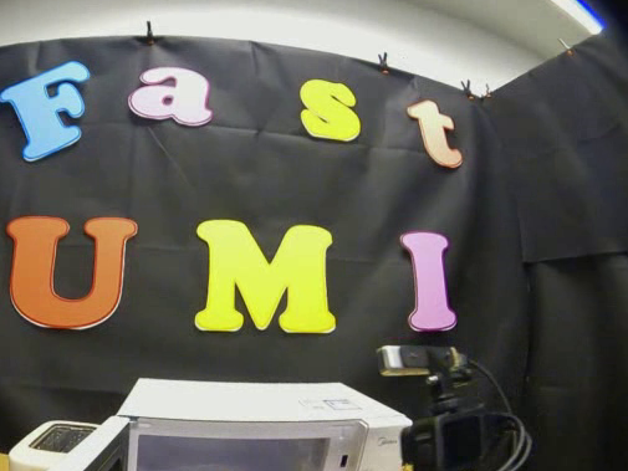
From the lens, the microwave at (263, 405) is about 19.4 inches away.
The z-distance from the camera to the toaster at (46, 446) is 14.2 inches.
Looking at the spot at (187, 410) and the spot at (75, 112), what sits nearer the lens is the spot at (187, 410).
Comparing how far the spot at (75, 351) and the spot at (294, 288) are from the camera, the nearer is the spot at (75, 351).
The toaster at (46, 446) and the microwave at (263, 405) are 12.2 inches apart.
Of the spot at (231, 134) and the spot at (296, 30), the one sitting further away is the spot at (296, 30).
From the spot at (296, 30) to the spot at (75, 112) it is 31.7 inches.
In camera coordinates, the spot at (398, 329) has a depth of 37.9 inches.
